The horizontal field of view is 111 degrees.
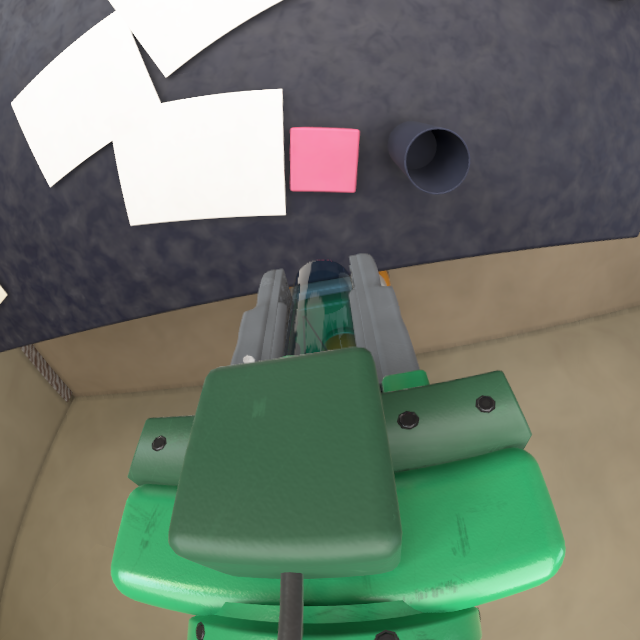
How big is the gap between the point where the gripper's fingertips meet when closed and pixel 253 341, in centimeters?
5.6

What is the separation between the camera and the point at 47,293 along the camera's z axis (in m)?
0.590

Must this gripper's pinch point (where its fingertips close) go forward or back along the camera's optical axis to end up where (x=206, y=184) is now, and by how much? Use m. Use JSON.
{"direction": "forward", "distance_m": 0.309}

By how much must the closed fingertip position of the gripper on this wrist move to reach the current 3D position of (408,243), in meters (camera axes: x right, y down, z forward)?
(0.153, -0.117, 0.393)

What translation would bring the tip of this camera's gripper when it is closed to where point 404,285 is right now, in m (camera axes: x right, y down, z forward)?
(0.389, -0.143, 1.331)

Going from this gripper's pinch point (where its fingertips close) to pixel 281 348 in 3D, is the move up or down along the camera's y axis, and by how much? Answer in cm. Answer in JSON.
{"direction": "down", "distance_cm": 2.6}

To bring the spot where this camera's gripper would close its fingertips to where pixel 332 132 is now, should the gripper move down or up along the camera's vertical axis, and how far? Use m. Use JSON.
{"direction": "up", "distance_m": 0.251}

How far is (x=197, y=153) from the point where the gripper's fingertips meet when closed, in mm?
408

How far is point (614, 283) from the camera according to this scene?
1467mm

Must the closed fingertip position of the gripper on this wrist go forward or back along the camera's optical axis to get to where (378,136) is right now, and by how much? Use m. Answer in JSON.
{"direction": "forward", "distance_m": 0.277}

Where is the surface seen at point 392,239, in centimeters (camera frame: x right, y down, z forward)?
(12.4, -13.8, 54.6)

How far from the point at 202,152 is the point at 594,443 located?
5.834ft

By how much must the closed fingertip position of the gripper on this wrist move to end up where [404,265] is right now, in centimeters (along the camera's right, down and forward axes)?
(15.2, -8.2, 42.2)

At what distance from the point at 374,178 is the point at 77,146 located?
0.504 m

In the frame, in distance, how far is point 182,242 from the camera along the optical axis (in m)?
0.538

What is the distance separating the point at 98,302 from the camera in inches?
24.11

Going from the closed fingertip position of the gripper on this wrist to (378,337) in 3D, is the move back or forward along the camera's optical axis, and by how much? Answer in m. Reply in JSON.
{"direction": "back", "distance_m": 0.056}

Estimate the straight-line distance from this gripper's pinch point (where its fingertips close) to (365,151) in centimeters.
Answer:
38.3

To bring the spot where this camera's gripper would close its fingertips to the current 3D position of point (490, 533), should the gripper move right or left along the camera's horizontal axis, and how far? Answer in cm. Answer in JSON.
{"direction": "right", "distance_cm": 2.8}

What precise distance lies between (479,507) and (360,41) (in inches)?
20.21
